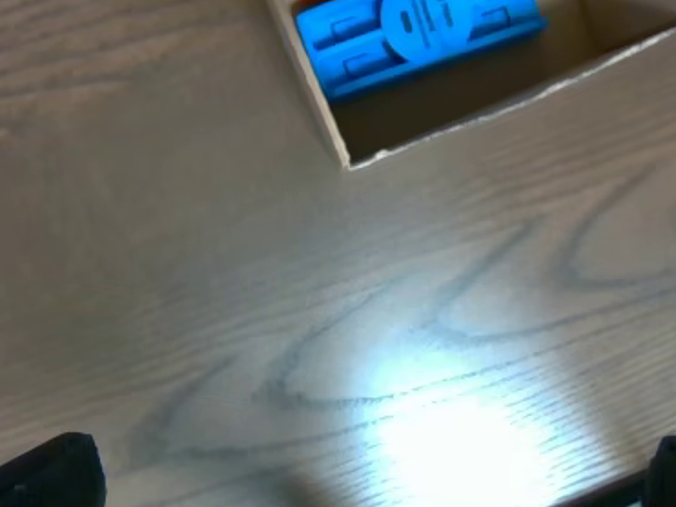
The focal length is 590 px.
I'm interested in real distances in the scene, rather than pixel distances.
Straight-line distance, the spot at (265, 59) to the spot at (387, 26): 7.9 cm.
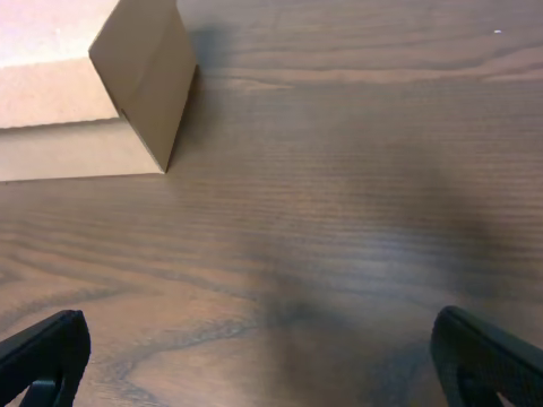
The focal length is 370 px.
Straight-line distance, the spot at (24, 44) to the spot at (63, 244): 12.9 cm.
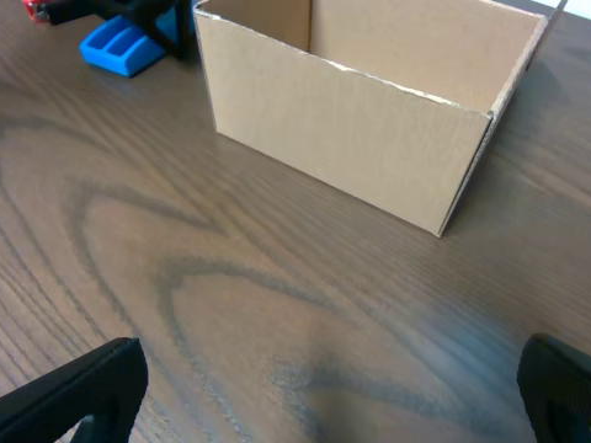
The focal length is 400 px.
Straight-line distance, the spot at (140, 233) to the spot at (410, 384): 18.7 cm.
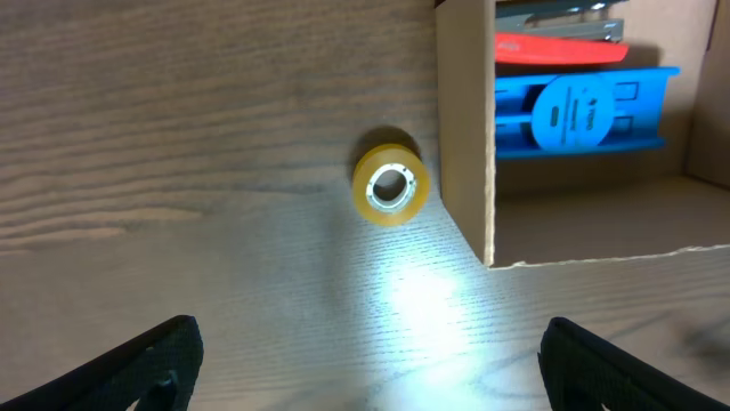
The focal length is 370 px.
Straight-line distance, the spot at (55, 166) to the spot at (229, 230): 12.7 cm.
